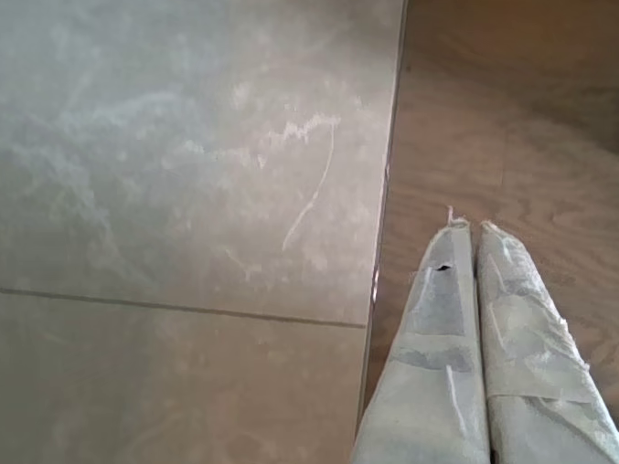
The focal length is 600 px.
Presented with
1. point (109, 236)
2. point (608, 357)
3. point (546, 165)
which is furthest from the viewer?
point (109, 236)

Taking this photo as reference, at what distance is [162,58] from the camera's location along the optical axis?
747 millimetres

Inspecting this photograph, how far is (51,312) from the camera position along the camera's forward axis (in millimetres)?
694

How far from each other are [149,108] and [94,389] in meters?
0.321

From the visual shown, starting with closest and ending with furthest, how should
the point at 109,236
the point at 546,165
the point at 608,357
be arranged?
the point at 608,357 → the point at 546,165 → the point at 109,236

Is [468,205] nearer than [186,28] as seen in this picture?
Yes

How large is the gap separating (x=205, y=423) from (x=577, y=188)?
1.575 ft

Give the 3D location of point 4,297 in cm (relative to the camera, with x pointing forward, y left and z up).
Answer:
(70.8, 32.8, -7.4)

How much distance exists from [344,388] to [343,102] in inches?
12.82

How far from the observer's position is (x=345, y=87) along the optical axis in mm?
702

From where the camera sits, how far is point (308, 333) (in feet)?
2.104

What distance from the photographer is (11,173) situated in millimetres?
742

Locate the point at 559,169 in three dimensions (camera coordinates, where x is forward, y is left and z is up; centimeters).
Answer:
(63.6, -28.3, 7.2)

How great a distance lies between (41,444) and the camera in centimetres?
66.3

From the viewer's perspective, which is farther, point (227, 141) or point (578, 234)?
point (227, 141)

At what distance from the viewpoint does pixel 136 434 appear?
0.644m

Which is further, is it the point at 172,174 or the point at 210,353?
the point at 172,174

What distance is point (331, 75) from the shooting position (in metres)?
0.708

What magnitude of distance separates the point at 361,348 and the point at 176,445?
216 millimetres

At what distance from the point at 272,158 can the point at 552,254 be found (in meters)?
0.335

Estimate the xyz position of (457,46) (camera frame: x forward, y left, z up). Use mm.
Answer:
(690, -176, 220)

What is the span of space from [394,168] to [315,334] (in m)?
0.206

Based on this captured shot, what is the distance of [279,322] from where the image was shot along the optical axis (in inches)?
25.56
